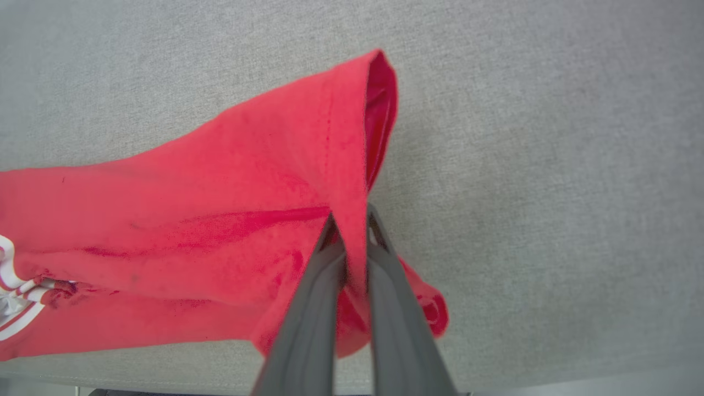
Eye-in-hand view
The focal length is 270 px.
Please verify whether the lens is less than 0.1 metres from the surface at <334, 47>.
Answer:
No
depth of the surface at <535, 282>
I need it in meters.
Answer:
0.142 metres
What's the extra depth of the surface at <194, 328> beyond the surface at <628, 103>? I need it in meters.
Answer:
0.038 metres
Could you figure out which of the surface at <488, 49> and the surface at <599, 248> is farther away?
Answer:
The surface at <488, 49>
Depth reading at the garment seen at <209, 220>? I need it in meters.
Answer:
0.166 metres
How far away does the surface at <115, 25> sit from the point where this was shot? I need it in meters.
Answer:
0.242 metres
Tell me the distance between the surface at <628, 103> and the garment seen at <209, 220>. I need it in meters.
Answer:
0.254 metres
